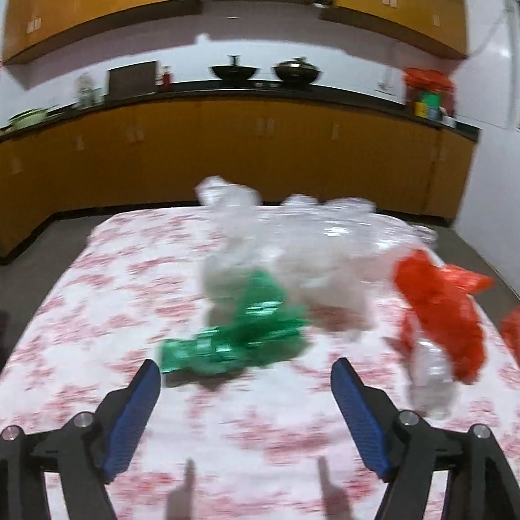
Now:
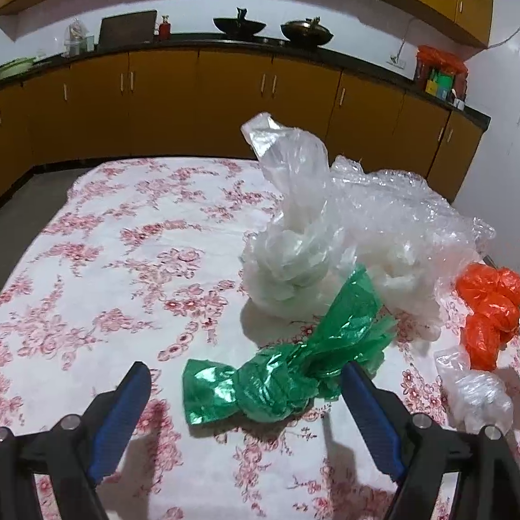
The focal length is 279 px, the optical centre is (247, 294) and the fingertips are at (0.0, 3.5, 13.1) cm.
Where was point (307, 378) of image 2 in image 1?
[237, 347]
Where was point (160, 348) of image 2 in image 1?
[150, 336]
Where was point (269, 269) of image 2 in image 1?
[211, 279]
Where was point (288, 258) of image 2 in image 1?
[220, 270]
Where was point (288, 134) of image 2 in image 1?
[228, 189]
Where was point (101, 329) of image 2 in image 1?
[111, 326]
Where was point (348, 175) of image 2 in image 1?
[290, 210]
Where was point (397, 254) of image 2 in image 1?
[314, 262]
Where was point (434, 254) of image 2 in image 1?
[355, 258]
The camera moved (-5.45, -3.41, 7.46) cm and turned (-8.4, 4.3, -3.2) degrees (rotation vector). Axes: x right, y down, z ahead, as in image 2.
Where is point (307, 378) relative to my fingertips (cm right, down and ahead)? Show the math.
Match in image 1: (237, 347)
Lens distortion: small
With the camera's turn undone = (237, 347) rotated by (8.4, -4.3, 3.2) degrees = (214, 304)
Disparity in x = 214 - 307 = -93 px
Pixels from centre = 214 - 247 = -33 px
Depth = (focal length * move right - pixels from centre * move ahead) / disparity = (279 * (-5.45) - (-33) * 7.46) / (-93) = (-1520.55 - (-246.18)) / (-93) = -1274.37 / (-93) = 13.7 cm
Right of the camera: about 3.1 cm
Down from the camera: about 4.4 cm
From the fingertips = (right, down, depth) - fingertips = (3.1, 4.4, 13.7) - (0.0, 3.5, 13.1) = (3.1, 0.9, 0.6) cm
Is that point where the fingertips would close? maybe
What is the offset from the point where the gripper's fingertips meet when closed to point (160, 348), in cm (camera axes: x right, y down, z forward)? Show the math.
Match in image 1: (150, 336)
Lens distortion: small
With the camera's turn undone = (150, 336) rotated by (8.4, -4.3, 3.2) degrees = (126, 289)
Disparity in y = 289 - 348 = -59 px
Pixels from centre = 289 - 294 = -5 px
Depth = (focal length * move down - pixels from centre * move ahead) / disparity = (279 * (-3.41) - (-5) * 7.46) / (-59) = (-951.39 - (-37.3)) / (-59) = -914.09 / (-59) = 15.5 cm
Right of the camera: about -5.0 cm
Down from the camera: about 3.1 cm
From the fingertips = (right, down, depth) - fingertips = (-5.0, 3.1, 15.5) - (0.0, 3.5, 13.1) = (-5.0, -0.4, 2.4) cm
Is that point where the fingertips would close? no
